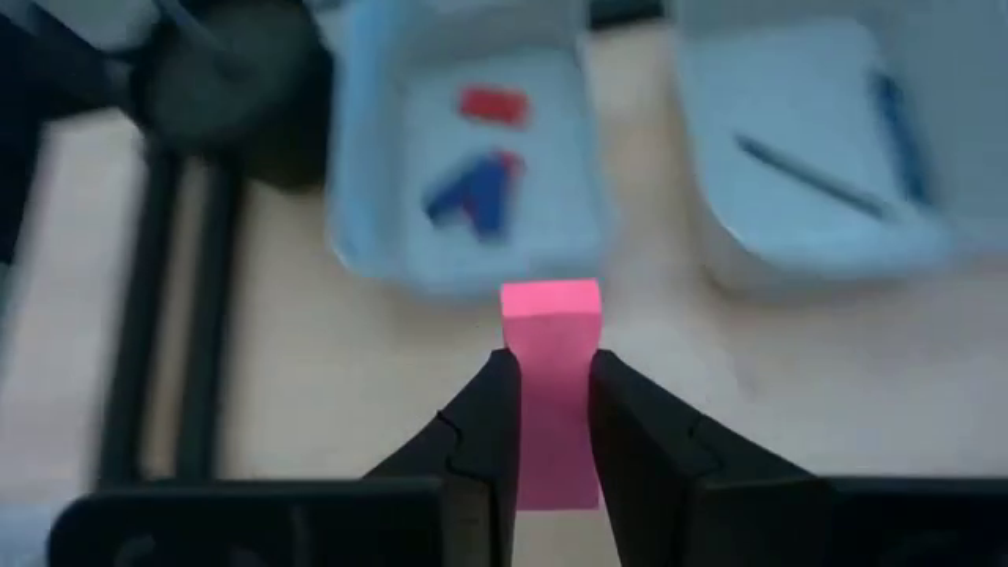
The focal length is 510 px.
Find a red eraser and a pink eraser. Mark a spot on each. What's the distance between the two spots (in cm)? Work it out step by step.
Red eraser: at (492, 107), depth ≈ 34.6 cm
Pink eraser: at (553, 378), depth ≈ 10.1 cm
Offset in the image plane ≈ 14.2 cm
Depth offset = 34.6 - 10.1 = 24.5 cm
Straight-line distance = sqrt(offset in the image plane^2 + depth offset^2) = sqrt(14.2^2 + 24.5^2) = 28.3 cm
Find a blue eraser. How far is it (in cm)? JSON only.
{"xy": [476, 188], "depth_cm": 33.1}
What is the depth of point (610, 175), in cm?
32.2
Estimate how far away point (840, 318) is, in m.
0.27
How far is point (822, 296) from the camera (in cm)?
27.6
